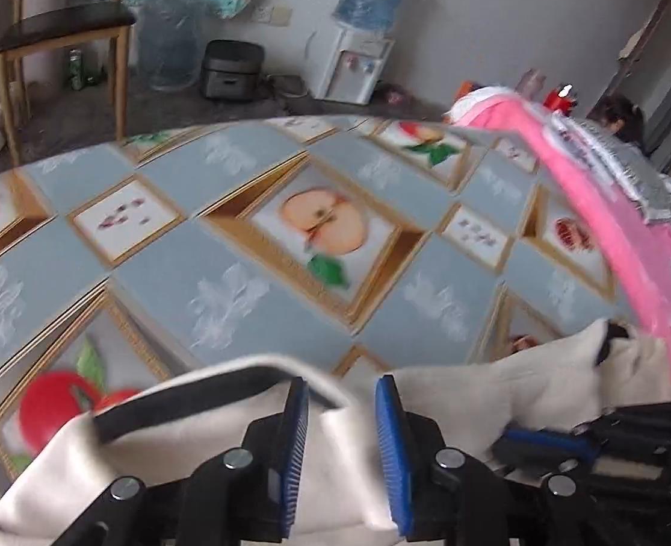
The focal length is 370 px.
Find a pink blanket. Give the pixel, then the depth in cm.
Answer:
[630,232], 43.8 cm

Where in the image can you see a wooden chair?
(65, 21)

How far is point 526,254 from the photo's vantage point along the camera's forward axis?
1.061 ft

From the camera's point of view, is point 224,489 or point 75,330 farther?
point 75,330

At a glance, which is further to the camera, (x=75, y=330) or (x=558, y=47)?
(x=558, y=47)

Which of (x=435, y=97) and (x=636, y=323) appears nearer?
(x=636, y=323)

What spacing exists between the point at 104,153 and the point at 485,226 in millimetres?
348

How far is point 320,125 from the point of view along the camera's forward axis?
0.367 m

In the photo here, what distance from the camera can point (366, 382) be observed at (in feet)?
0.650

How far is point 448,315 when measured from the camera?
0.251 meters

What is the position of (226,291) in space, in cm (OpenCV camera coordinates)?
(-6.3, 1.0, 20.9)

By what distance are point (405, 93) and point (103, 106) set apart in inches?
57.49

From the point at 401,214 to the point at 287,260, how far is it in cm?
11.9

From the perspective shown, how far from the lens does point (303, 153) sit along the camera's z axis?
322 mm

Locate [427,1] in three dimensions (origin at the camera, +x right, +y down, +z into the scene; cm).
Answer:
(43.4, -130.8, 138.3)

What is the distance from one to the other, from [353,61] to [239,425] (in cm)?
160.3

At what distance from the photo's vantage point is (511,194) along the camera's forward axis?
1.236 feet

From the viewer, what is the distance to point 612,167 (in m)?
0.583

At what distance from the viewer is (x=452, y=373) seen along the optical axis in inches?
7.07
